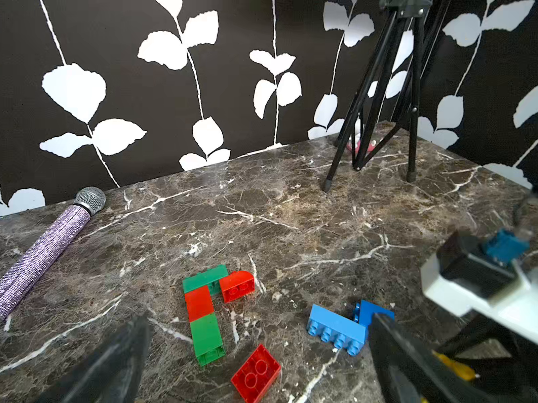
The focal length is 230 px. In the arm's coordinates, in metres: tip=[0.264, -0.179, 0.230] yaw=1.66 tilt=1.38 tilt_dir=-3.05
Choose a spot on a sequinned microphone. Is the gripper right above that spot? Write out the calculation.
Sequinned microphone: pixel (39, 255)
Going straight down, the gripper lands: below the image
Offset right in the image ≈ -0.339 m
Offset up in the image ≈ 0.183 m
Image right, in the arm's axes = (cos(yaw), sin(yaw)) = (cos(1.66), sin(1.66)) = (-0.089, 0.996)
Image up, in the arm's axes = (-sin(yaw), cos(yaw)) = (-0.996, -0.089)
Move = offset right × image right + offset up × image up = -0.339 × (-0.089, 0.996) + 0.183 × (-0.996, -0.089) = (-0.152, -0.354) m
Goal = tip + move = (0.264, -0.179) + (-0.152, -0.354) = (0.112, -0.533) m
Length of the move = √((-0.152)² + (-0.354)²) = 0.385 m
Lined up (within 0.02 m)? 0.385 ≥ 0.02, so no
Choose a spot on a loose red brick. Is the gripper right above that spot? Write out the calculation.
Loose red brick: pixel (256, 372)
Going straight down, the gripper lands: below the image
Offset right in the image ≈ 0.001 m
Offset up in the image ≈ 0.041 m
Image right, in the arm's axes = (cos(yaw), sin(yaw)) = (cos(1.66), sin(1.66)) = (-0.089, 0.996)
Image up, in the arm's axes = (-sin(yaw), cos(yaw)) = (-0.996, -0.089)
Move = offset right × image right + offset up × image up = 0.001 × (-0.089, 0.996) + 0.041 × (-0.996, -0.089) = (-0.041, -0.003) m
Goal = tip + move = (0.264, -0.179) + (-0.041, -0.003) = (0.223, -0.182) m
Length of the move = √((-0.041)² + (-0.003)²) = 0.041 m
Lined up (within 0.02 m)? 0.041 ≥ 0.02, so no
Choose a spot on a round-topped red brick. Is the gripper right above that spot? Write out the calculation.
Round-topped red brick: pixel (237, 285)
Going straight down, the gripper lands: below the image
Offset right in the image ≈ -0.025 m
Offset up in the image ≈ 0.132 m
Image right, in the arm's axes = (cos(yaw), sin(yaw)) = (cos(1.66), sin(1.66)) = (-0.089, 0.996)
Image up, in the arm's axes = (-sin(yaw), cos(yaw)) = (-0.996, -0.089)
Move = offset right × image right + offset up × image up = -0.025 × (-0.089, 0.996) + 0.132 × (-0.996, -0.089) = (-0.129, -0.037) m
Goal = tip + move = (0.264, -0.179) + (-0.129, -0.037) = (0.135, -0.216) m
Length of the move = √((-0.129)² + (-0.037)²) = 0.134 m
Lined up (within 0.02 m)? 0.134 ≥ 0.02, so no
